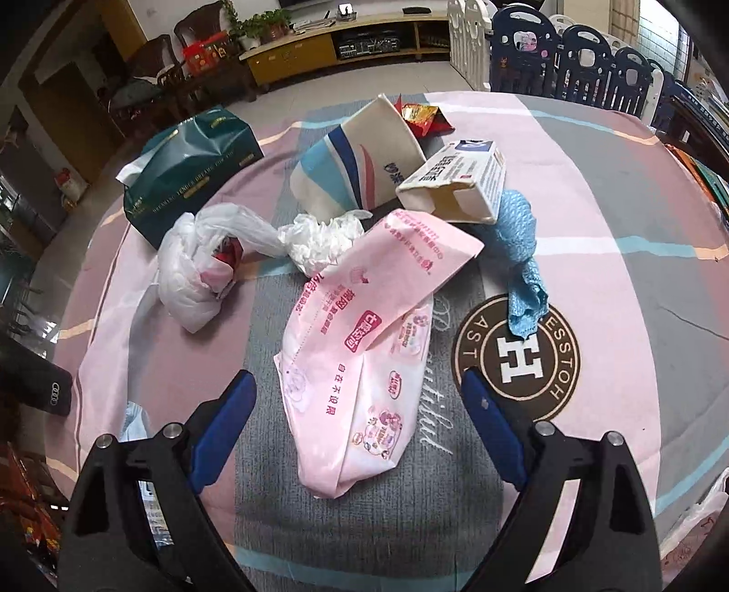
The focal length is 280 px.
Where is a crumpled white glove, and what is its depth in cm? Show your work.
Position in the image: (323, 239)
Edges: (289, 256), (356, 212)
Size in the image = sqrt((356 - 289)^2 + (256 - 212)^2) = 80 px
Real size ≈ 5.0 cm
Distance from the camera = focal length * real size / size in the image = 280 * 5.0 / 80 = 17.5 cm
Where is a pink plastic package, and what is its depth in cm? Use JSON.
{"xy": [364, 345], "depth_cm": 11.4}
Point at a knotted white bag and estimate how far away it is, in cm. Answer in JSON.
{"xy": [200, 269], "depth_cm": 16.0}
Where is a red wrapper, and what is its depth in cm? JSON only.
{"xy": [421, 119], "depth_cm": 20.9}
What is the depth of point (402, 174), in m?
0.172
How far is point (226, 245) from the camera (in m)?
0.176
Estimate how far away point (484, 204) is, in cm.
11.3
